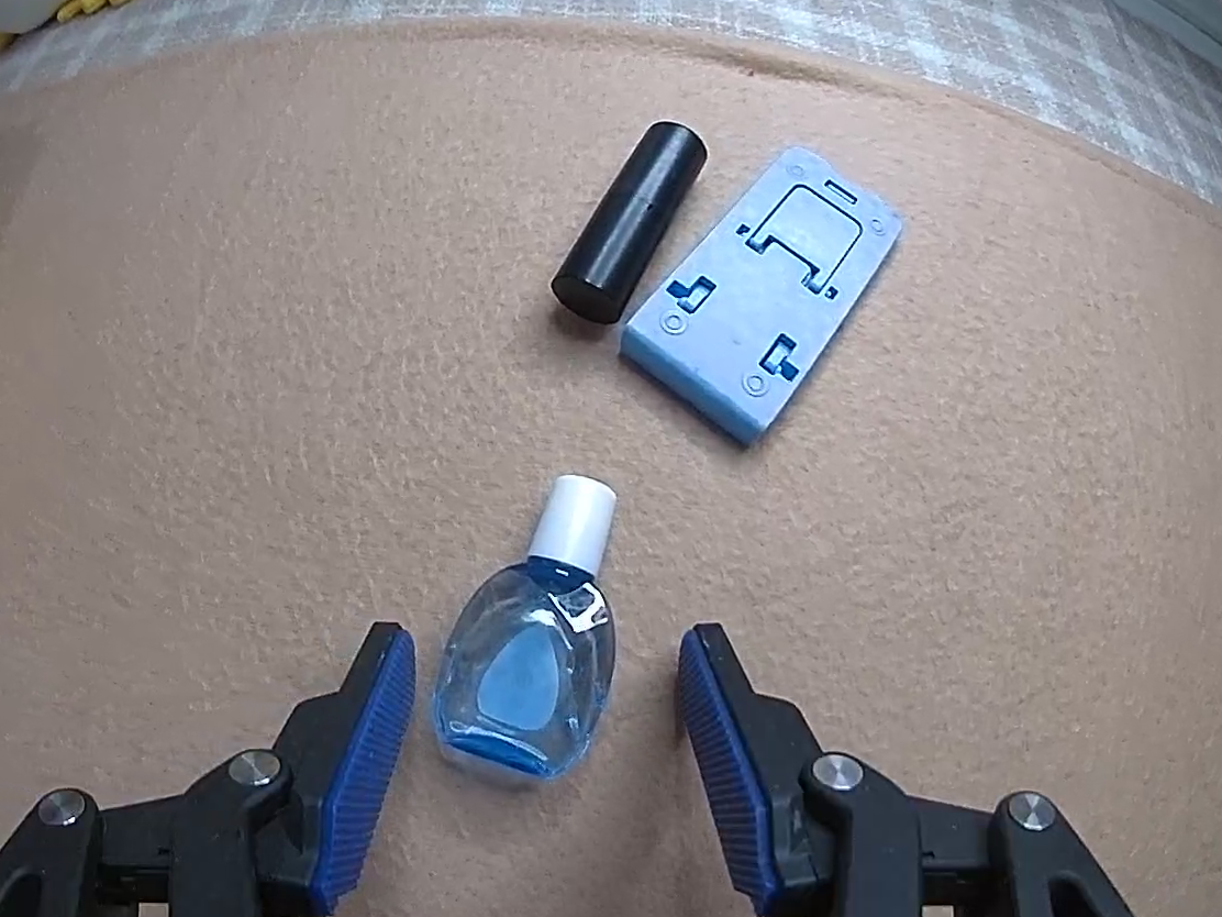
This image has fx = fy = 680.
In this image, is the black cylinder narrower than 3.9cm? (Y/N)
Y.
Camera-to-black cylinder range (centimeters)?
Roughly 13.7cm.
